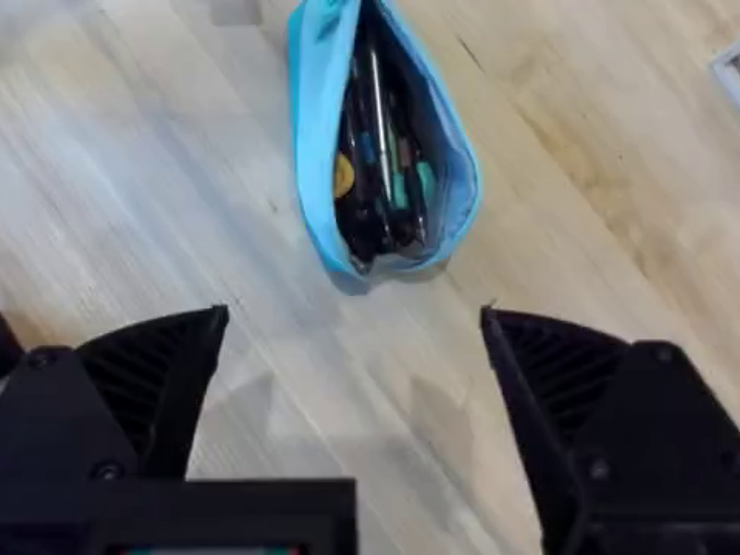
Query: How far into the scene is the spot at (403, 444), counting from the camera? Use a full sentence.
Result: The spot at (403, 444) sits 0.411 m from the camera.
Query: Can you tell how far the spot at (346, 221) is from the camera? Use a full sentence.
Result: The camera sees the spot at (346, 221) at a depth of 0.403 m.
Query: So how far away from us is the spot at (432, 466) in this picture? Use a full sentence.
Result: Measured from the camera, the spot at (432, 466) is 0.412 m away.
